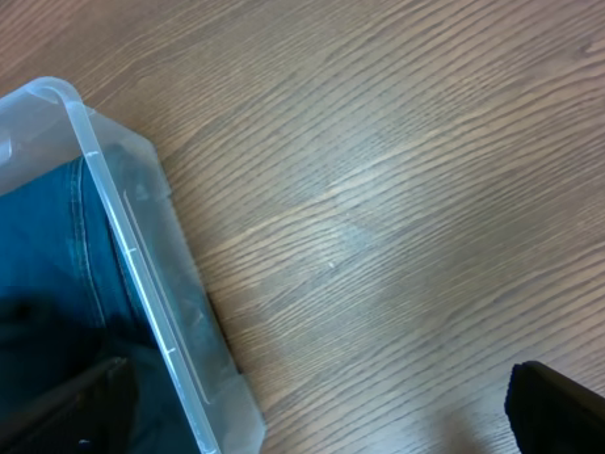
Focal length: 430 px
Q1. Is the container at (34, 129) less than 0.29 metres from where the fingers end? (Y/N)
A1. N.

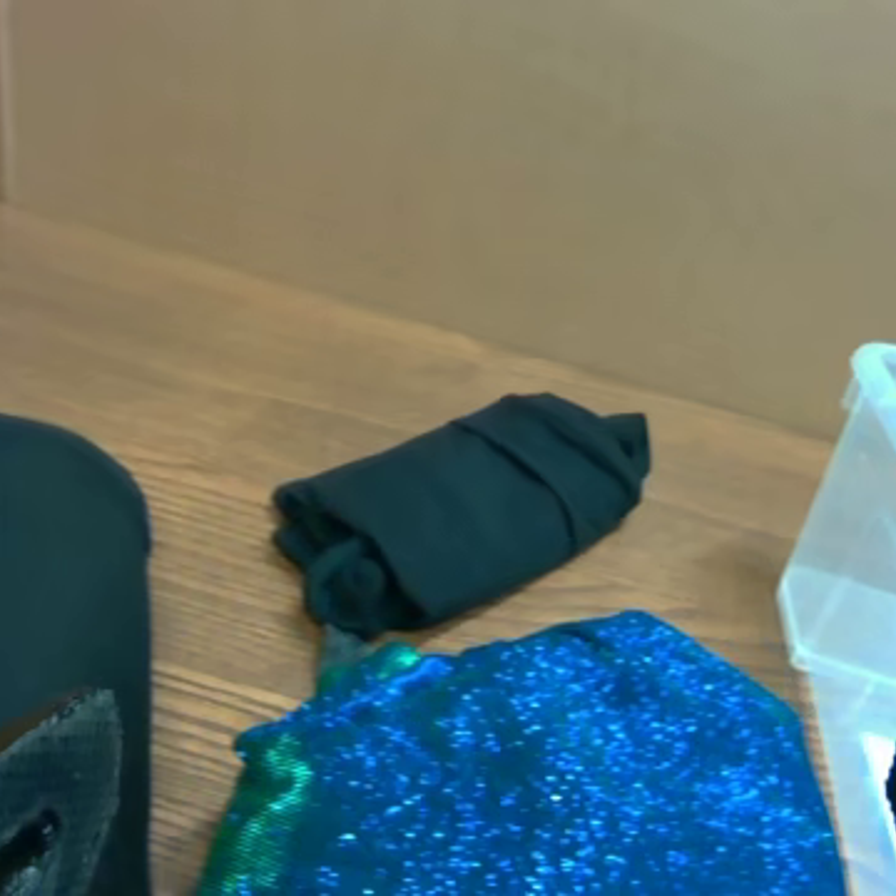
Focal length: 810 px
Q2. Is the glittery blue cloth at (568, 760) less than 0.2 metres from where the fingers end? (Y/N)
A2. Y.

